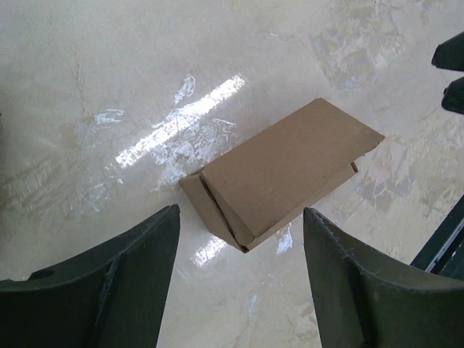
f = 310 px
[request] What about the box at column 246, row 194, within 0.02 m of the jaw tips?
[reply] No
